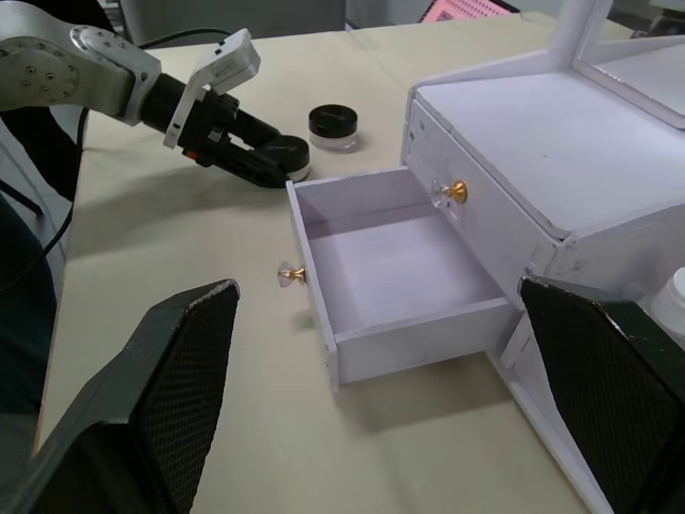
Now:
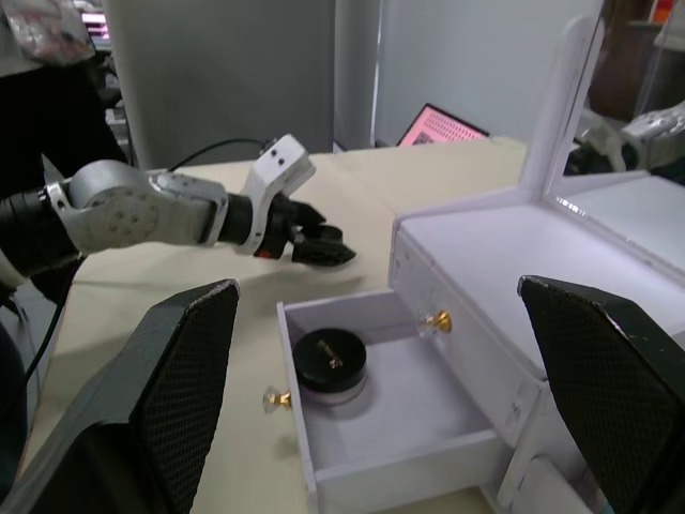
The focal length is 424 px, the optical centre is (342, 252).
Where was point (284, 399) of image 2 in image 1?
[298, 274]
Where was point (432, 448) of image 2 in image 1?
[443, 311]
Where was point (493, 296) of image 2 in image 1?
[513, 162]
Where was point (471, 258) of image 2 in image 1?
[491, 126]
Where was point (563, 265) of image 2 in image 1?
[590, 132]
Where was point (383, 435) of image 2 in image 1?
[394, 306]
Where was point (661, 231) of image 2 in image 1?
out of view
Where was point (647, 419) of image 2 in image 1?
on the gripper
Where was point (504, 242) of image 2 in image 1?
[528, 110]
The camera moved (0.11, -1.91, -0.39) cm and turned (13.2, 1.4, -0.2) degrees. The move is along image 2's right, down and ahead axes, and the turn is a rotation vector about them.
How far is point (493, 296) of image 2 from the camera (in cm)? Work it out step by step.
Match in image 1: (513, 162)
Lens distortion: small
Corrected for the turn = (513, 162) rotated by (-13.2, -1.4, 0.2) degrees = (498, 262)
Shift in y = 262 - 296 = -34 px
Pixels from centre = 262 - 252 = 10 px
Depth = (focal length * move down - pixels from centre * move ahead) / shift = (424 * (-1.91) - 10 * (-0.39)) / (-34) = (-809.84 - (-3.9)) / (-34) = -805.94 / (-34) = 23.7 cm
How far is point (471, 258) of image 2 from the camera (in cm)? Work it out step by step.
Match in image 1: (491, 126)
Lens distortion: small
Corrected for the turn = (491, 126) rotated by (-13.2, -1.4, 0.2) degrees = (474, 228)
Shift in y = 228 - 258 = -30 px
Pixels from centre = 228 - 252 = -24 px
Depth = (focal length * move down - pixels from centre * move ahead) / shift = (424 * (-1.91) - (-24) * (-0.39)) / (-30) = (-809.84 - 9.36) / (-30) = -819.2 / (-30) = 27.3 cm
